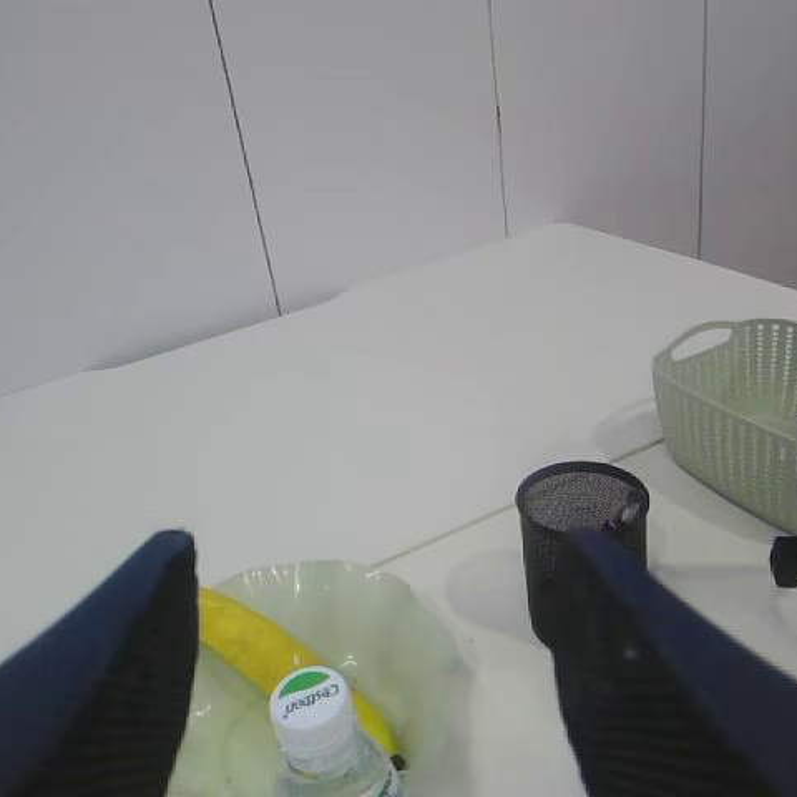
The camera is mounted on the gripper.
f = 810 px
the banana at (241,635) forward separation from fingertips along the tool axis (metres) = 0.334
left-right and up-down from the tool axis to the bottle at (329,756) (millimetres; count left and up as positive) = +14, -177
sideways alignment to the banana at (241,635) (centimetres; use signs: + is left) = +8.0
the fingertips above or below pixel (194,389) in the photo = below
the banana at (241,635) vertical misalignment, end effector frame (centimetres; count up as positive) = -27.9
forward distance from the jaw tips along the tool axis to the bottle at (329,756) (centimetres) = 13.9
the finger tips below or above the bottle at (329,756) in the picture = above
